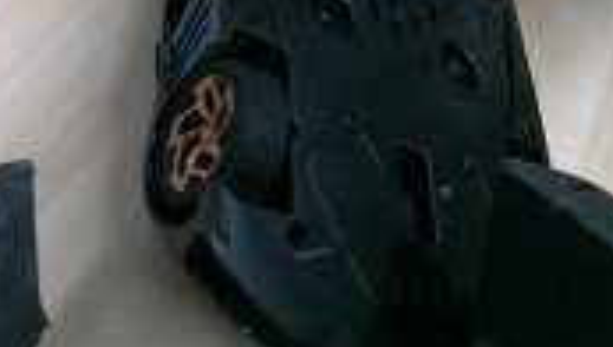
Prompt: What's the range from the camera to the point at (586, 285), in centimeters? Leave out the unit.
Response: 8.2

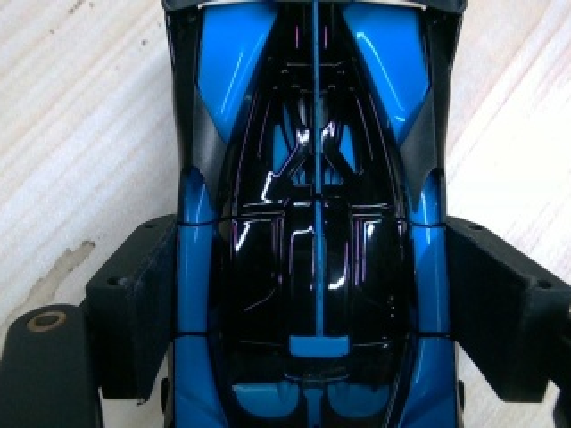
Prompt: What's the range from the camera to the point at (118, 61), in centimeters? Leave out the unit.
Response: 12.2

